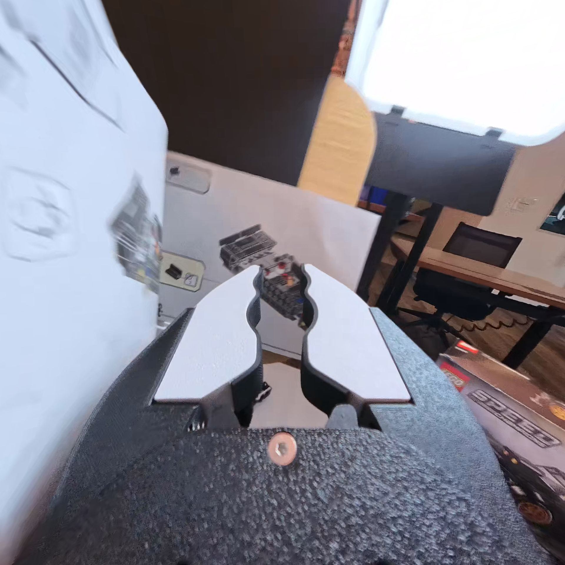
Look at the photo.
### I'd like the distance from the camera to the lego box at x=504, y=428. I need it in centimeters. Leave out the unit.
25.8

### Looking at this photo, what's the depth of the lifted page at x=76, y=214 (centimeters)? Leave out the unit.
7.4

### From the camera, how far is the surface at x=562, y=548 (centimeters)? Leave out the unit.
24.1

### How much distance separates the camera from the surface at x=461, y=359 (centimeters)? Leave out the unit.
28.7

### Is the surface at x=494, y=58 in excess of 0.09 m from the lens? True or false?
True

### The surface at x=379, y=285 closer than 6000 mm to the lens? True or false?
True

